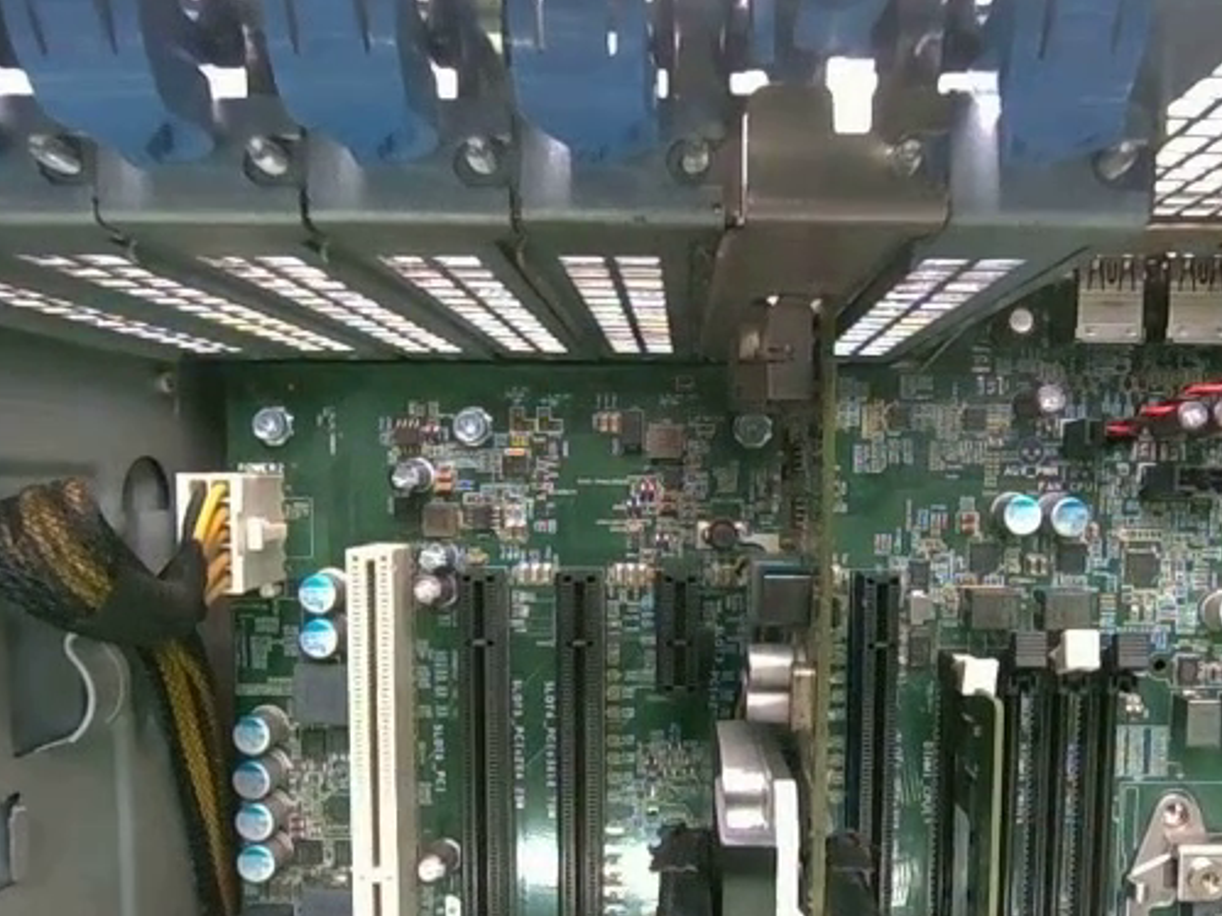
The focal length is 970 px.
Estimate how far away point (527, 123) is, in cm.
9.0
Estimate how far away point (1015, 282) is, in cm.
11.8
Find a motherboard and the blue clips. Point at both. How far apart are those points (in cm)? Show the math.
Motherboard: pixel (586, 461), depth ≈ 20.2 cm
Blue clips: pixel (586, 47), depth ≈ 7.8 cm
Gap across the image ≈ 2.7 cm
Depth gap = 20.2 - 7.8 = 12.4 cm
Distance = √(gap across the image² + depth gap²) = √(2.7² + 12.4²) = 12.7 cm
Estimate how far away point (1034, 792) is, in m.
0.205
